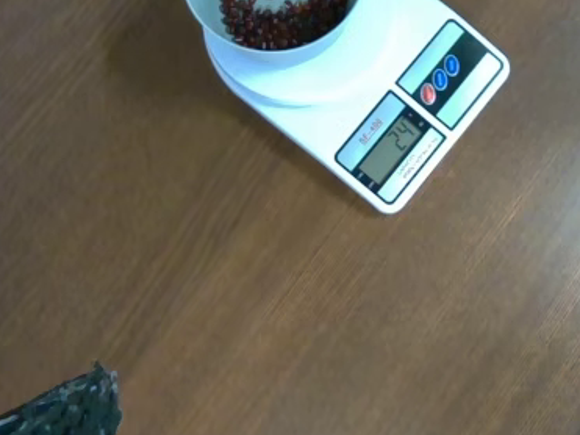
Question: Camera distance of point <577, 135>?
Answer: approx. 37.0 cm

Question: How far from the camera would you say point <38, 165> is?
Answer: approx. 42.8 cm

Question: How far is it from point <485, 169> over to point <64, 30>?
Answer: approx. 35.7 cm

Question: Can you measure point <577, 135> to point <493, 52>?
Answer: approx. 9.3 cm

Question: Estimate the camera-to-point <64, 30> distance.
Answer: approx. 44.3 cm

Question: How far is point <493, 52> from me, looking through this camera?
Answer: approx. 37.2 cm

